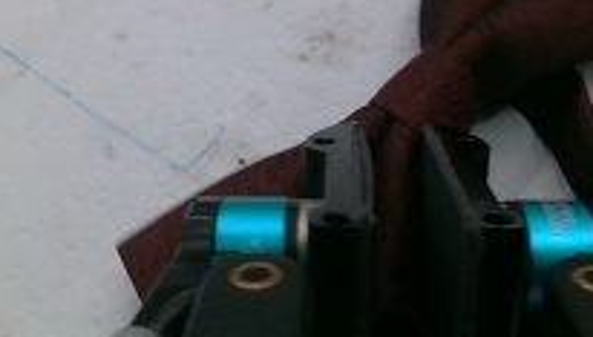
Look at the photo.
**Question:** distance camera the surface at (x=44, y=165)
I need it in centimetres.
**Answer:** 14.9 centimetres

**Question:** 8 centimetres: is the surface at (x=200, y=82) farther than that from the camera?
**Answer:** Yes

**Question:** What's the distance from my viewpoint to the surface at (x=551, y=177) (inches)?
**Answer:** 4.0 inches

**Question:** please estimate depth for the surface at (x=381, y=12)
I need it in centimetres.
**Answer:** 14.7 centimetres

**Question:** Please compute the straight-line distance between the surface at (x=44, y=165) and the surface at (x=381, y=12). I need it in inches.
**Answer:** 3.4 inches

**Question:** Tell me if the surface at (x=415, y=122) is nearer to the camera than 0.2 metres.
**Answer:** Yes

